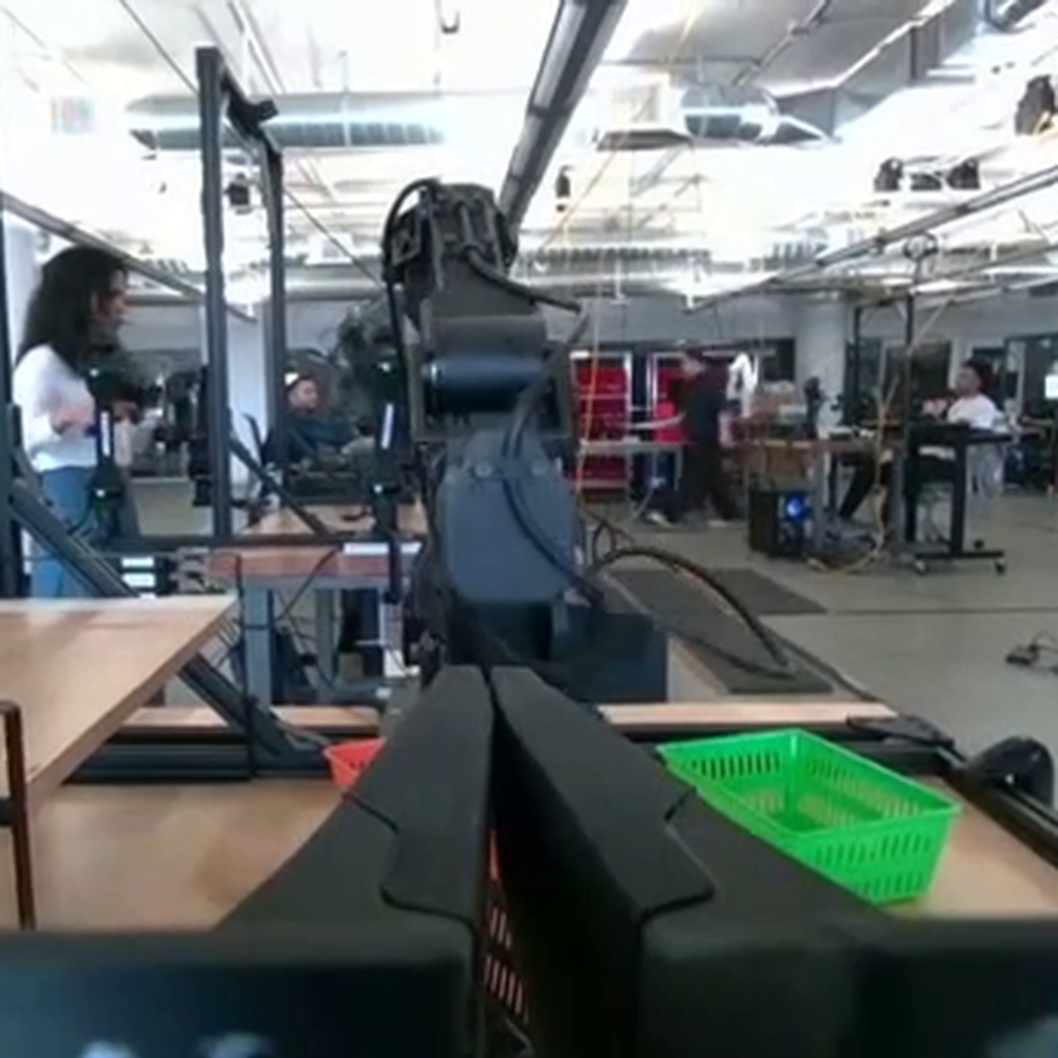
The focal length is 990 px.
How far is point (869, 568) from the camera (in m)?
6.129
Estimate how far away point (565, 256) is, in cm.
524.6
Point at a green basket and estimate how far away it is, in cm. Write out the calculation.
Position in the image: (869, 841)
Endpoints: (687, 743), (936, 862)
Size in pixels = √((936 − 687)² + (862 − 743)²) = 276 px
True size ≈ 16.4 cm
Distance = focal length × true size / size in pixels = 990 × 16.4 / 276 = 58.8 cm
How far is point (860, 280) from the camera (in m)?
5.464
